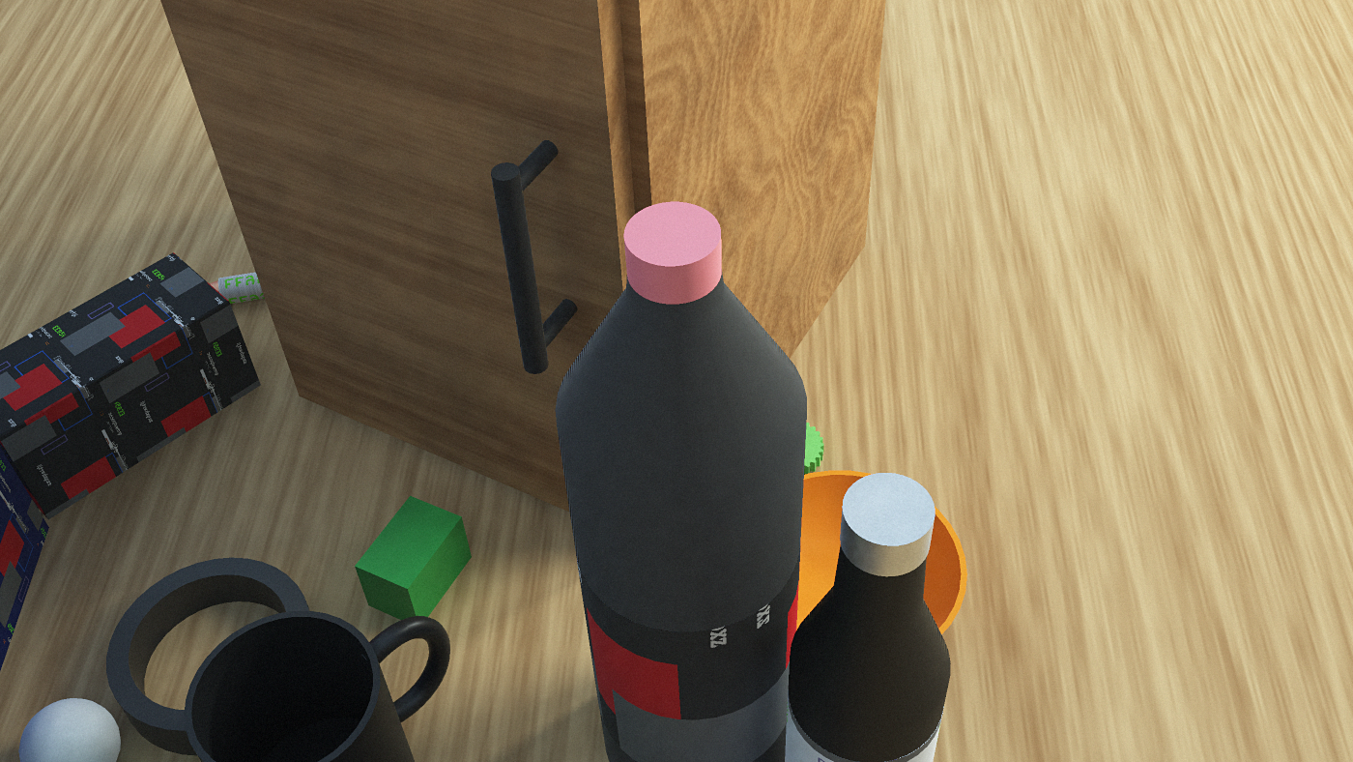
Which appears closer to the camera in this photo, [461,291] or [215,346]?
[461,291]

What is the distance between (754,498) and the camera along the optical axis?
1.535 feet

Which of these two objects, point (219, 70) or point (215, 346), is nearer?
point (219, 70)

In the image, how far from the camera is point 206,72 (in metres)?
0.64

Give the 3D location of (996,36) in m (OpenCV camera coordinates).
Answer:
(0.238, -0.256, 1.036)

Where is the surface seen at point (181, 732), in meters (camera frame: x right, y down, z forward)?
(-0.228, 0.162, 0.643)

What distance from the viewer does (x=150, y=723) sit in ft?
2.12

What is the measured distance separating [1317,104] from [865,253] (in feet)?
1.16

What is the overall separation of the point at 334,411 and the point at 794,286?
0.27 m

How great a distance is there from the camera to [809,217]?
30.04 inches

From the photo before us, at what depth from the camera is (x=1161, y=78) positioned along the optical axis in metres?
0.99

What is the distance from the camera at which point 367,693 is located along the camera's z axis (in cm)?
63.8

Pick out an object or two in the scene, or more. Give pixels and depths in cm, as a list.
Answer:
- block (414,560): 68.9 cm
- mug (308,691): 64.5 cm

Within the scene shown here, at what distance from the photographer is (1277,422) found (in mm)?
774

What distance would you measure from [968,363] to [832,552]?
16.2cm

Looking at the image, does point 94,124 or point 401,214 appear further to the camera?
point 94,124

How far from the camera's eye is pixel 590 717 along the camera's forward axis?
66.6 cm

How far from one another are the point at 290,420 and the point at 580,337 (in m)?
0.25
